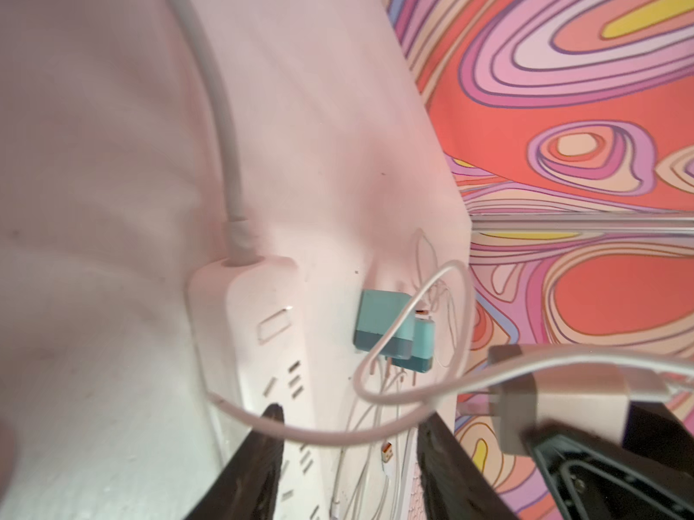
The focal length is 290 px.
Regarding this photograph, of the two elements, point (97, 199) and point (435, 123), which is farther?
point (435, 123)

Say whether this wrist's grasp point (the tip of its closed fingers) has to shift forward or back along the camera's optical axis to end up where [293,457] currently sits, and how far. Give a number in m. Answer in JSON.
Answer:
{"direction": "forward", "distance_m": 0.042}

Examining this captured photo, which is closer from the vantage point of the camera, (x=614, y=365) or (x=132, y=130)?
(x=132, y=130)

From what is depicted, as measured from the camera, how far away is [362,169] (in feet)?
0.76

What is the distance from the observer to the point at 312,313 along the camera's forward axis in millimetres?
185

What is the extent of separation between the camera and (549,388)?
12.1cm

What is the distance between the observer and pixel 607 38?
0.29m

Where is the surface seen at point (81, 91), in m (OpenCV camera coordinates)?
(-0.078, -0.047, 0.085)

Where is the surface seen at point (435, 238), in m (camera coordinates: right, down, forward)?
(0.130, -0.030, 0.424)

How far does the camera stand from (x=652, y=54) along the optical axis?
0.30 meters

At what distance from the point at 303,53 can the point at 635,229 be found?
2.461 ft

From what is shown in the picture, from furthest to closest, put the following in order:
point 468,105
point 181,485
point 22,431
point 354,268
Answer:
point 468,105
point 354,268
point 181,485
point 22,431

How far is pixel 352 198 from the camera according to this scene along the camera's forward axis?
220mm

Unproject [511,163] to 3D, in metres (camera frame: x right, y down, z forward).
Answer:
(0.292, -0.161, 0.513)

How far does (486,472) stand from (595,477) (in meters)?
0.62

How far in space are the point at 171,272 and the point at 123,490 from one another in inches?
2.79

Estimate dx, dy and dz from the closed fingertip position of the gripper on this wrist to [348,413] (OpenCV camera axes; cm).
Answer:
(0.1, 6.5, 13.6)

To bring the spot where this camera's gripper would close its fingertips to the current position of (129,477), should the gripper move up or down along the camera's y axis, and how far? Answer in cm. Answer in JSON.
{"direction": "down", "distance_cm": 2.2}

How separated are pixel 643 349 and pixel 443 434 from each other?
72.5 cm

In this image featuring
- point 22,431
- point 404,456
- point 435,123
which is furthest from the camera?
point 435,123

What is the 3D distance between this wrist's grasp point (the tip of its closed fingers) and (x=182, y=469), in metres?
0.08

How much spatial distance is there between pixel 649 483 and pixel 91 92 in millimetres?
236

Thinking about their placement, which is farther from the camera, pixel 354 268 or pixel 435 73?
pixel 435 73

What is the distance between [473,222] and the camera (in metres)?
0.76

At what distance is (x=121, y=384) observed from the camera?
0.323 feet

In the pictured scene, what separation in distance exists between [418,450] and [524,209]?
0.71 metres

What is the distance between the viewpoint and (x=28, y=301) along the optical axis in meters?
0.08
